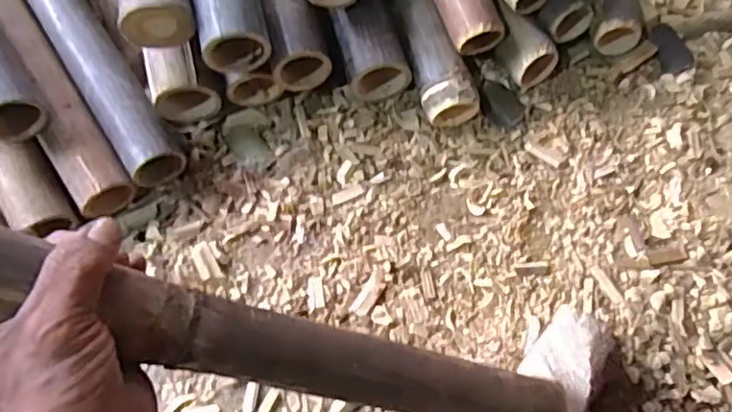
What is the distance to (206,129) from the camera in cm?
71.4

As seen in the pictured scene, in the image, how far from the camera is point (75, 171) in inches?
25.83

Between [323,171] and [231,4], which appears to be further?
[323,171]

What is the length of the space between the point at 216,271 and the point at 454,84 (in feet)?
1.002

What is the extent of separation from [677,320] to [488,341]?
187 millimetres

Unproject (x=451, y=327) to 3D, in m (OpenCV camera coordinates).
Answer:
(0.086, 0.119, 0.603)

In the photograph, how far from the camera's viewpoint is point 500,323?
59.8 centimetres

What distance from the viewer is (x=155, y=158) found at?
64.6cm

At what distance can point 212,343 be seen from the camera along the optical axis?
376 mm

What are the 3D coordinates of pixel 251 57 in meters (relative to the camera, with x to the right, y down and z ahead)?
(-0.109, -0.148, 0.620)

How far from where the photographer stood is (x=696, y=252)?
591 millimetres

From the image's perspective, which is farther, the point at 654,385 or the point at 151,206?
the point at 151,206

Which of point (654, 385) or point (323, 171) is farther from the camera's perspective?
point (323, 171)

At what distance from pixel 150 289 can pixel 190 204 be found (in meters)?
0.322

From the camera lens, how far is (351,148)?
2.215ft

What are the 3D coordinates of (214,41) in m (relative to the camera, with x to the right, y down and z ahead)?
(-0.135, -0.152, 0.581)

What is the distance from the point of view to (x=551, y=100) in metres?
0.668

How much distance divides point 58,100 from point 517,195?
48.4cm

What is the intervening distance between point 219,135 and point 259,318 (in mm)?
361

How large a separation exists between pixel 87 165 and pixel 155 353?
0.343 m

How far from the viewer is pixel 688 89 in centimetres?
64.6
